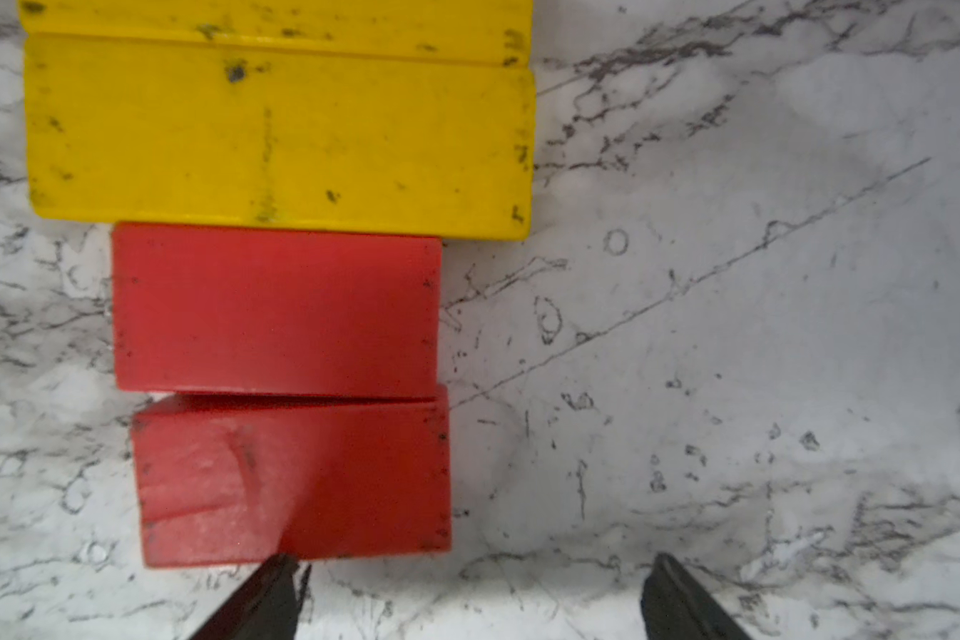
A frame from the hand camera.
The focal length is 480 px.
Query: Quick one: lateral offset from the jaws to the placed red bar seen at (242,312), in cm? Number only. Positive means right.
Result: -4.5
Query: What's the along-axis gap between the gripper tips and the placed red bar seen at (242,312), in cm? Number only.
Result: 1.8
